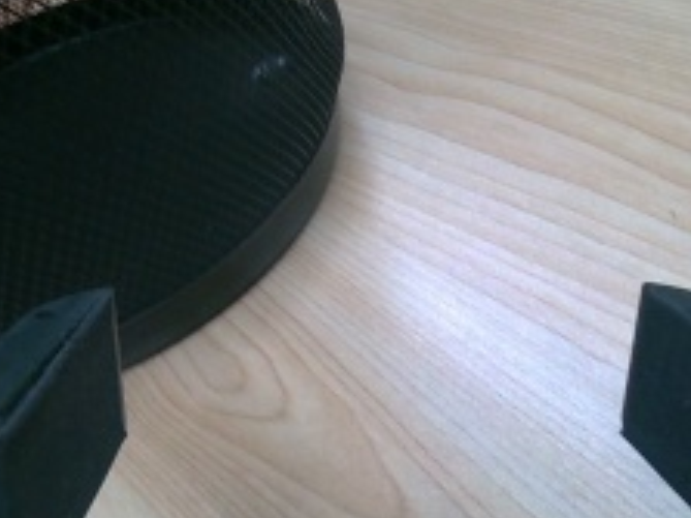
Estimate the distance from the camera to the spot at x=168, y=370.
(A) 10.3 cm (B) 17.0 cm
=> (B) 17.0 cm
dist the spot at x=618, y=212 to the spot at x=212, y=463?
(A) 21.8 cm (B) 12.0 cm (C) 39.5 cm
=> (B) 12.0 cm
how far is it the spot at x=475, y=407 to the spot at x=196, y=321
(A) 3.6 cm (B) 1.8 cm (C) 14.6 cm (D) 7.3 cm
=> (D) 7.3 cm
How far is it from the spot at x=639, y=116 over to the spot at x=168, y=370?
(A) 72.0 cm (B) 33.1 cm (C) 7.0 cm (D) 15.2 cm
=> (D) 15.2 cm
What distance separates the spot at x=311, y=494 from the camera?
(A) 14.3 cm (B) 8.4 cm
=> (A) 14.3 cm
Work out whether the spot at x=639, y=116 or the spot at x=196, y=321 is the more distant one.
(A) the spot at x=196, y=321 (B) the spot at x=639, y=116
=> (B) the spot at x=639, y=116
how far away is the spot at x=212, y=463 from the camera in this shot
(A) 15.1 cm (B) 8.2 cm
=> (A) 15.1 cm
